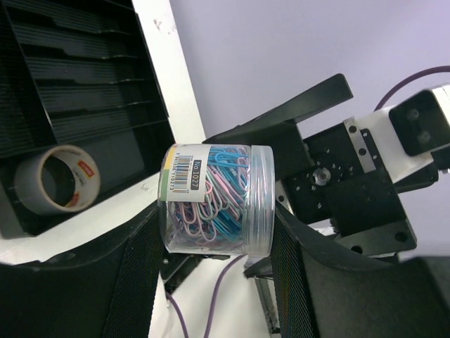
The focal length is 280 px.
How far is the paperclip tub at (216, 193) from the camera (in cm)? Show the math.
Actual size ≈ 5.5 cm
Opposite edges: (158, 199), (274, 201)
Size in pixels = √((274 − 158)² + (201 − 199)²) = 116 px
Distance = focal length × actual size / size in pixels = 280 × 5.5 / 116 = 13.3 cm
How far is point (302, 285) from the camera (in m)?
0.070
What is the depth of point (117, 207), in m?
0.457
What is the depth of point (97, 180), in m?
0.376
